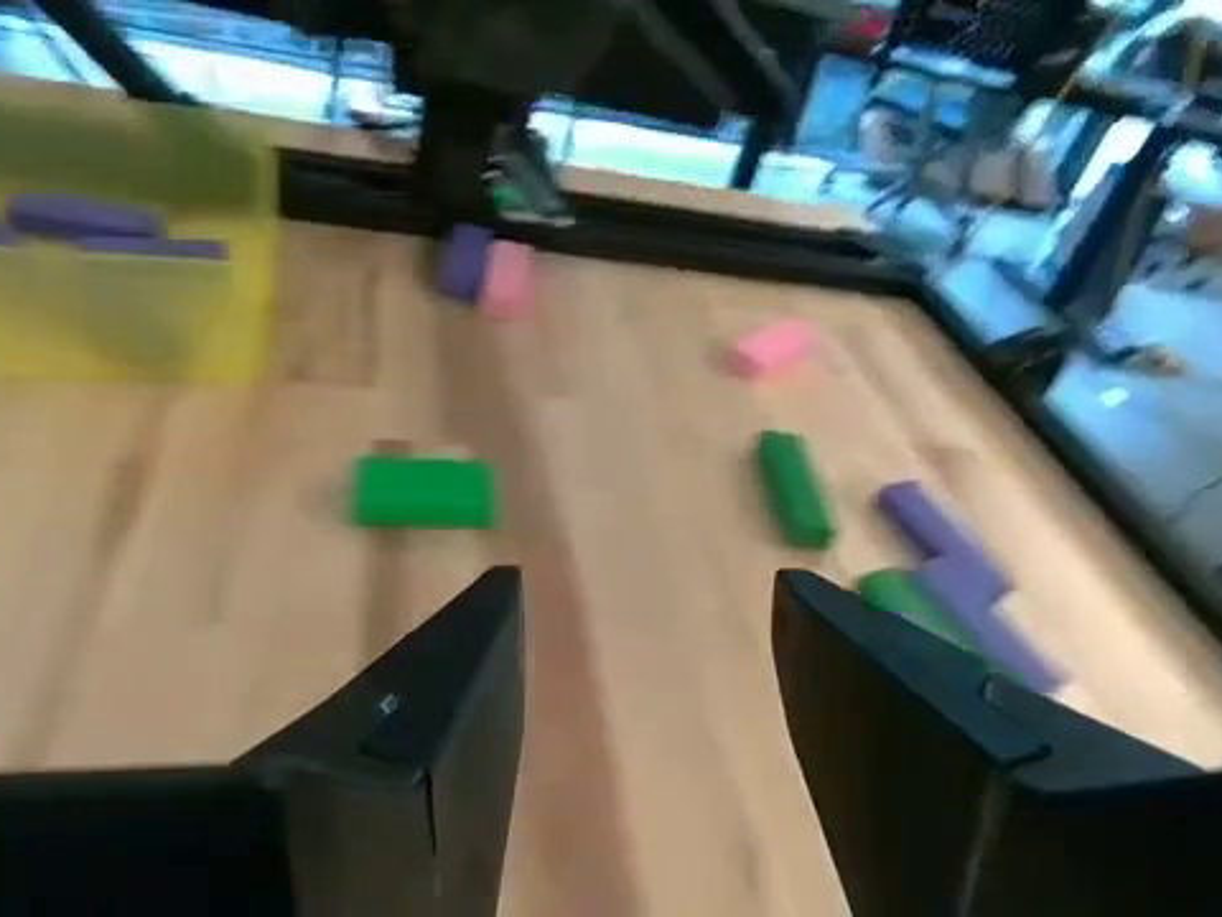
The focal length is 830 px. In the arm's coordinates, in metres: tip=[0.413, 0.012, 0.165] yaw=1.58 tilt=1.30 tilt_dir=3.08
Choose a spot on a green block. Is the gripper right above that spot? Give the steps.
Green block: pixel (421, 490)
Going straight down, the gripper lands: below the picture
Gap right in the picture ≈ -0.050 m
Gap up in the picture ≈ 0.197 m
Picture right, in the arm's axes = (cos(yaw), sin(yaw)) = (cos(1.58), sin(1.58)) = (-0.009, 1.000)
Picture up, in the arm's axes = (-sin(yaw), cos(yaw)) = (-1.000, -0.009)
Move = gap right × picture right + gap up × picture up = -0.050 × (-0.009, 1.000) + 0.197 × (-1.000, -0.009) = (-0.197, -0.052) m
New position = tip + move = (0.413, 0.012) + (-0.197, -0.052) = (0.216, -0.040) m
Length of the move = √((-0.197)² + (-0.052)²) = 0.204 m
Lined up (within 0.02 m)? 0.204 ≥ 0.02, so no
